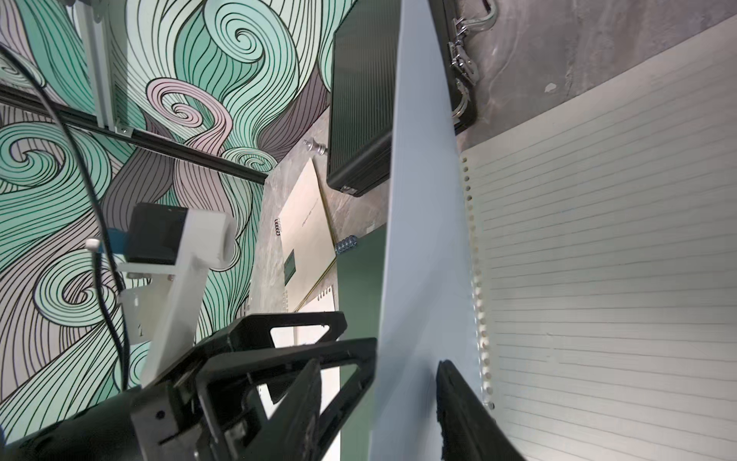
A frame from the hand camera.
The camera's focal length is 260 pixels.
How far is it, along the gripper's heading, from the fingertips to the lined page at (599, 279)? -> ~0.077 m.
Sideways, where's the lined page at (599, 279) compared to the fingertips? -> Right 0.147 m.
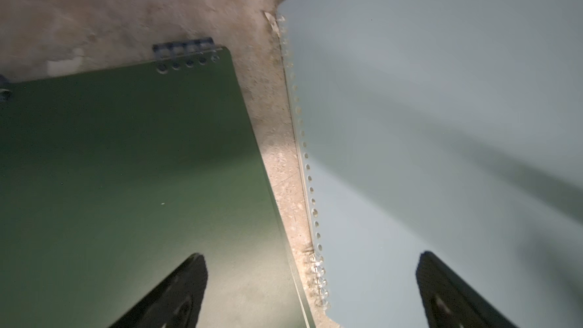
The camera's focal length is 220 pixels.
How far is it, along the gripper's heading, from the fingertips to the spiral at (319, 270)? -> ~0.067 m.
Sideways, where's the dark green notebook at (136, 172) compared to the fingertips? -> Left 0.127 m.
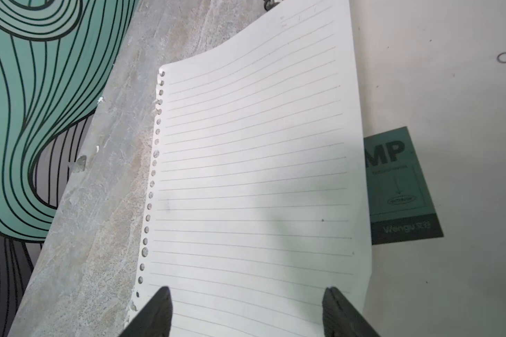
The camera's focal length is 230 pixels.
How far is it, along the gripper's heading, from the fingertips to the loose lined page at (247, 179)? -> ~0.088 m.
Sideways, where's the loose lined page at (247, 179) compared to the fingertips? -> Right 0.002 m.
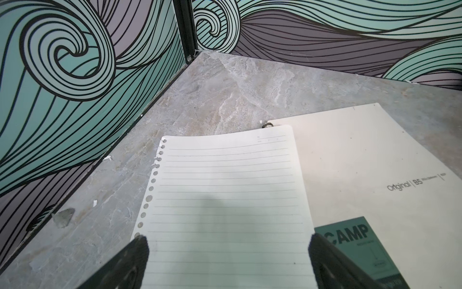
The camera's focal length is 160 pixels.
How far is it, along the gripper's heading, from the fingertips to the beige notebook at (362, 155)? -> ~0.118 m.
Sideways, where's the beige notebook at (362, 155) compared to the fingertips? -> Right 0.172 m.
